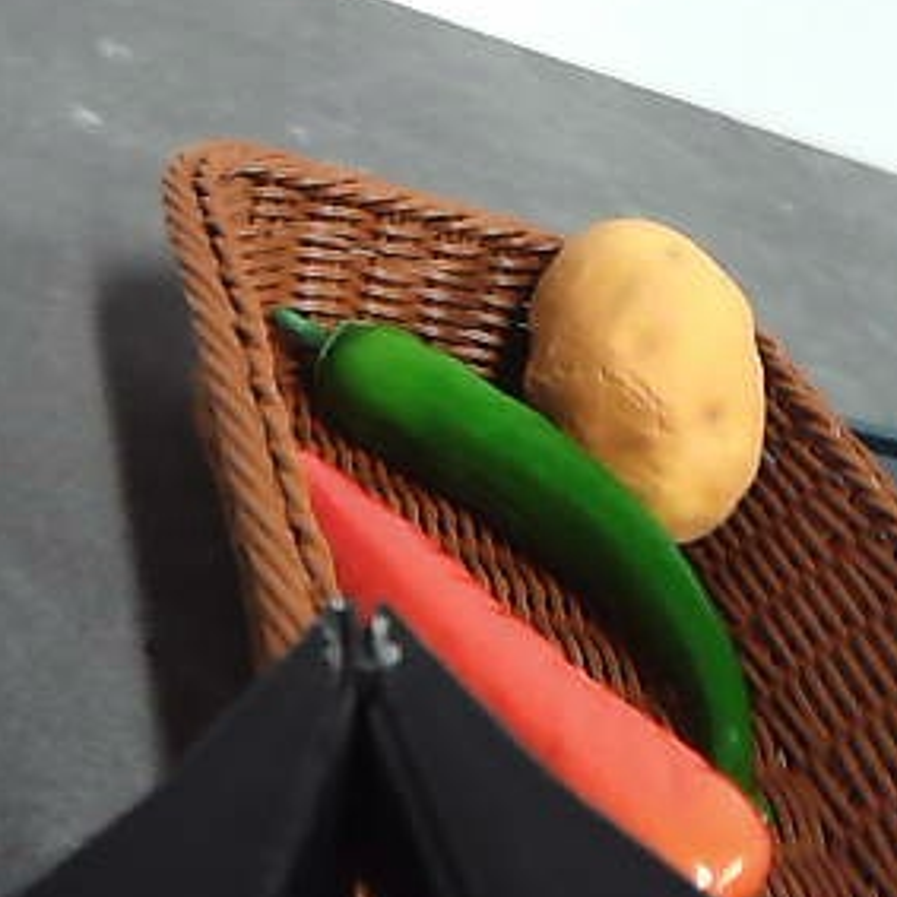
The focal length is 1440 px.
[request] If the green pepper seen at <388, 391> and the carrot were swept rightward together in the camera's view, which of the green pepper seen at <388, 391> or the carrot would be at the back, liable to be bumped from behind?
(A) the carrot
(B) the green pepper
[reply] B
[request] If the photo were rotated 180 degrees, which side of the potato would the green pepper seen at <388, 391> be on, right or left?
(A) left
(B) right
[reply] B
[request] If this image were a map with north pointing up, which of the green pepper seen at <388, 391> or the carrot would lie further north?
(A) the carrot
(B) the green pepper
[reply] B
